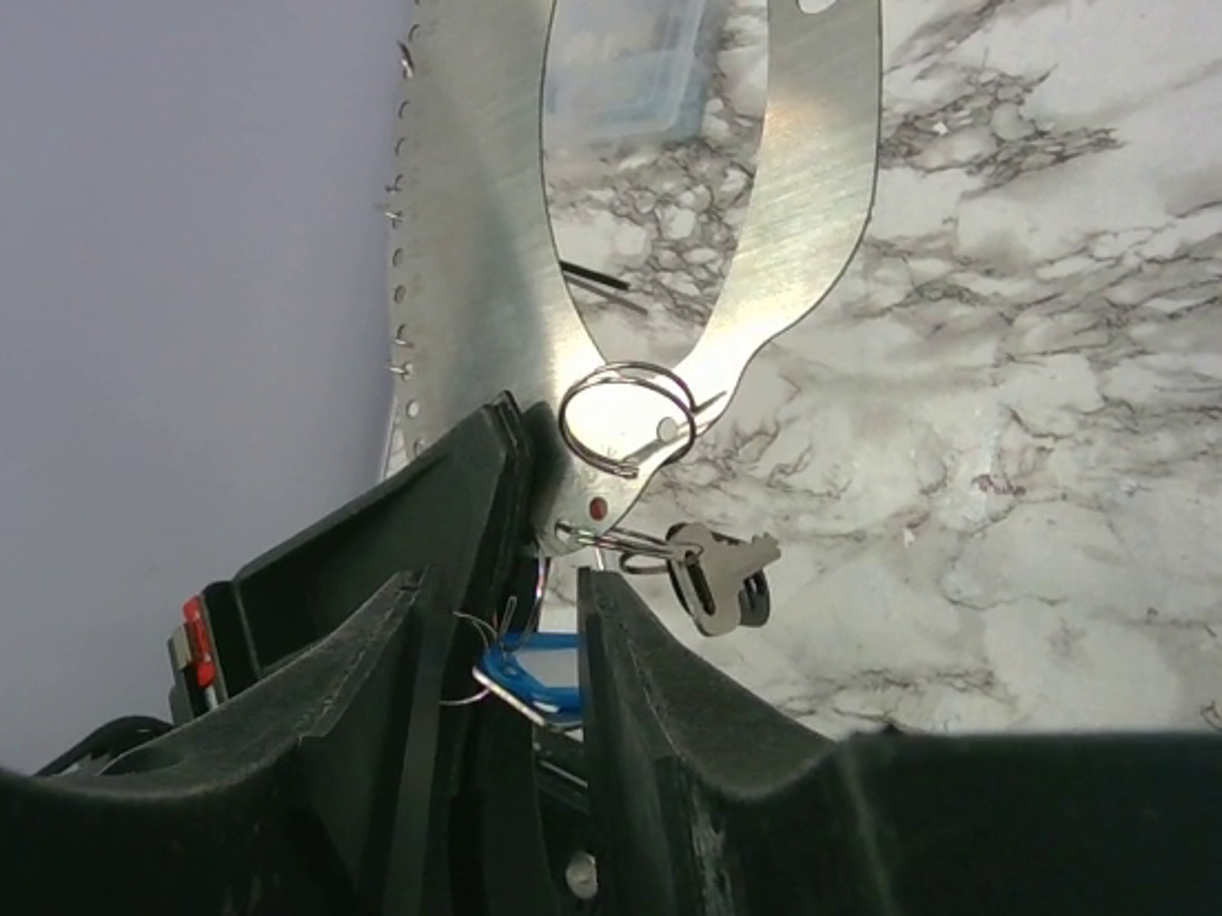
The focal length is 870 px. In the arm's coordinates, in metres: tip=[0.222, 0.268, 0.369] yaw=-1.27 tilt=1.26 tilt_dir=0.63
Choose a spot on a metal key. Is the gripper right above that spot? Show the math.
Metal key: pixel (719, 579)
Spot straight below the gripper: (1094, 657)
Gap right in the image ≈ 0.018 m (measured parallel to the ground, though from here the point appears left of the landing spot)
Gap up in the image ≈ 0.004 m
Image right, in the arm's axes = (cos(yaw), sin(yaw)) = (cos(-1.27), sin(-1.27)) = (0.296, -0.955)
Image up, in the arm's axes = (-sin(yaw), cos(yaw)) = (0.955, 0.296)
Move = gap right × image right + gap up × image up = 0.018 × (0.296, -0.955) + 0.004 × (0.955, 0.296) = (0.009, -0.016) m
Goal = tip + move = (0.222, 0.268) + (0.009, -0.016) = (0.231, 0.252) m
Length of the move = √(0.009² + (-0.016)²) = 0.018 m
Lined up (within 0.02 m)? 0.018 < 0.02, so yes
